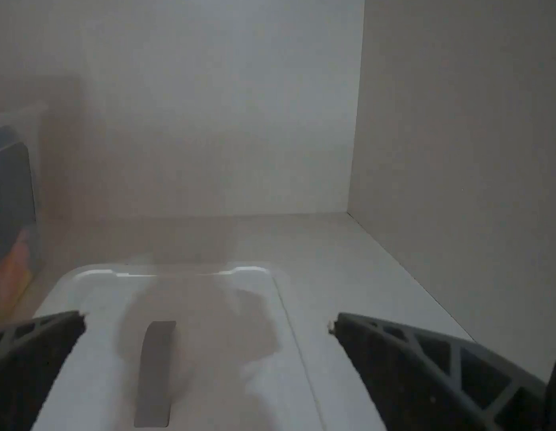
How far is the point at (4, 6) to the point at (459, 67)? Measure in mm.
approximately 665 millimetres

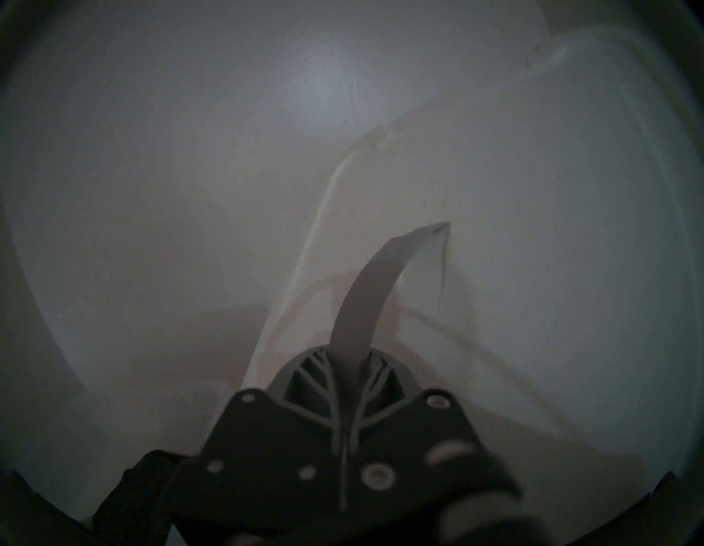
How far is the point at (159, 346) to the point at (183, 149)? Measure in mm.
approximately 321 millimetres

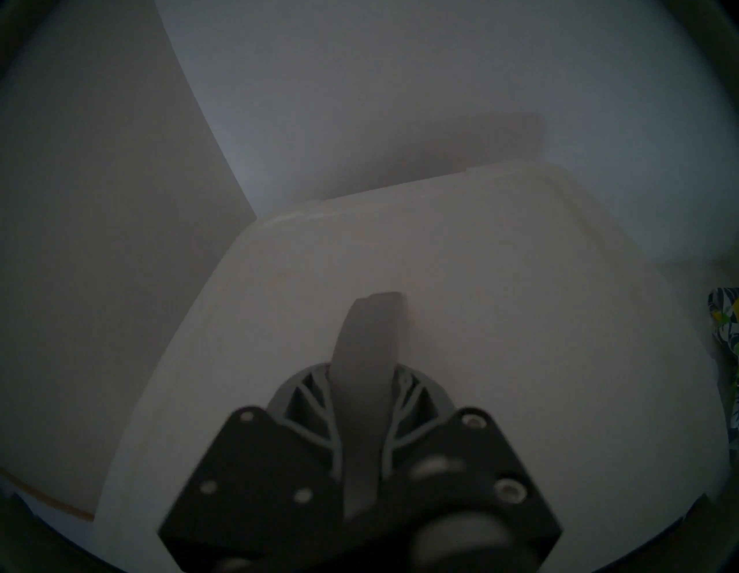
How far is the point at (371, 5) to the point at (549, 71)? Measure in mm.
approximately 217 millimetres

